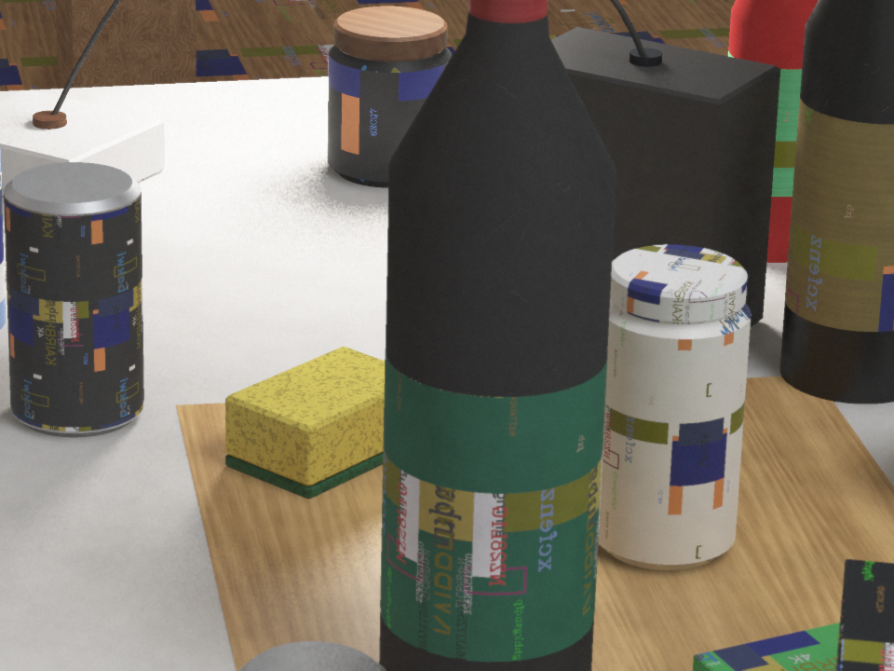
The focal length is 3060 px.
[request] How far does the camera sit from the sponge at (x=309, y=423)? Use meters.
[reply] 1.43
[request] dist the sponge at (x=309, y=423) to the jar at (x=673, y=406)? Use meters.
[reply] 0.18
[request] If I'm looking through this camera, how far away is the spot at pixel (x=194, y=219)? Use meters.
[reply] 1.78
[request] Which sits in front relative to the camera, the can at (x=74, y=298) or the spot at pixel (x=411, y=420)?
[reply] spot at pixel (x=411, y=420)
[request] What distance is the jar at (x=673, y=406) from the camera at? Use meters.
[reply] 1.34
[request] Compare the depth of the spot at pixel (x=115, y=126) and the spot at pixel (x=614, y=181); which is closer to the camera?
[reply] spot at pixel (x=614, y=181)
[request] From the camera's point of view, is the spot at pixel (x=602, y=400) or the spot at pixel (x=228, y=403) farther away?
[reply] spot at pixel (x=228, y=403)
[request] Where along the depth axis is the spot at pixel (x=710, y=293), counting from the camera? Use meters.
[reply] 1.33
